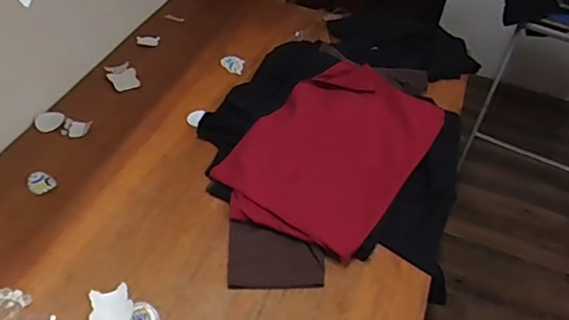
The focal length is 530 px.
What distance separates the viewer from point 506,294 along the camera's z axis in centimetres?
191.1

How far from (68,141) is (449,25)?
7.113 ft

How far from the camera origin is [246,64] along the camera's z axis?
1377mm

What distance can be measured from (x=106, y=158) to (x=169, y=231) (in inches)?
9.35

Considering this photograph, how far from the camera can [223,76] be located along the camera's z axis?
4.399ft

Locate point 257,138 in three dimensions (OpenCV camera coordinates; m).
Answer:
(-0.054, -0.044, 1.079)

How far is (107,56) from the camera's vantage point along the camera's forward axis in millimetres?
1336

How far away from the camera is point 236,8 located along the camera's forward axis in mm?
1574

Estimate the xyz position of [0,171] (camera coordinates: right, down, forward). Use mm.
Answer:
(-573, 24, 1063)

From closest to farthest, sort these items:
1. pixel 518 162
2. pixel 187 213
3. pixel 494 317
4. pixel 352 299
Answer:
1. pixel 352 299
2. pixel 187 213
3. pixel 494 317
4. pixel 518 162

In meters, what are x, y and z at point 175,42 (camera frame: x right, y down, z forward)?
(-0.295, -0.318, 1.431)

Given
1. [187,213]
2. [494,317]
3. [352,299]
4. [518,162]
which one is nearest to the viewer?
[352,299]

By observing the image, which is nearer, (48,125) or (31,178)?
(31,178)

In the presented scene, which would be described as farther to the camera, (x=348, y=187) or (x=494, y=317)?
(x=494, y=317)

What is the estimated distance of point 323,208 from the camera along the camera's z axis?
100.7cm

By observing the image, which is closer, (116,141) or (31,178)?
(31,178)

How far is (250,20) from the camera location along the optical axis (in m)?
1.537

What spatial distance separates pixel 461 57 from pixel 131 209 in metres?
1.014

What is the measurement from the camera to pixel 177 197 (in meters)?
1.055

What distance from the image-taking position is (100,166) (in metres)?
1.089

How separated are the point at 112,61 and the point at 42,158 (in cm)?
34.9

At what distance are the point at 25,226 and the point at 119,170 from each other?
0.207 metres

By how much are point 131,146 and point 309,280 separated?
1.606 ft
